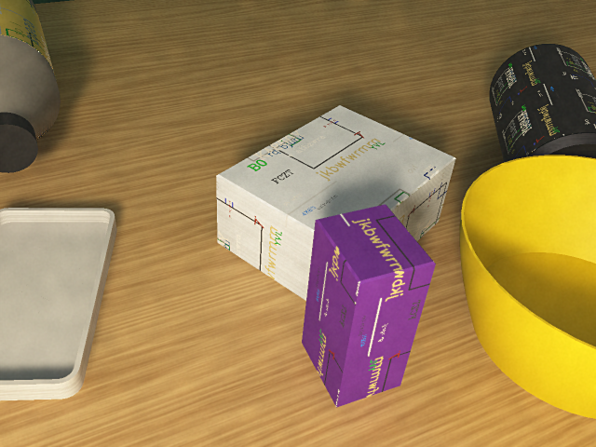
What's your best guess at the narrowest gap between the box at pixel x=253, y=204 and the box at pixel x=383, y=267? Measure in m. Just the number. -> 0.008
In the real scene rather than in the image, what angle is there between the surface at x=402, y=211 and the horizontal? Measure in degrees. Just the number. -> 90
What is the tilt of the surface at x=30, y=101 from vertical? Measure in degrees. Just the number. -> 27
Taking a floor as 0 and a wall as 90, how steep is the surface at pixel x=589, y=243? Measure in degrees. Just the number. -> 68
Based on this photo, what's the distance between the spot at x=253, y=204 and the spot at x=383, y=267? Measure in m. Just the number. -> 0.095
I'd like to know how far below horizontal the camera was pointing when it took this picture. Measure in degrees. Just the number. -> 40
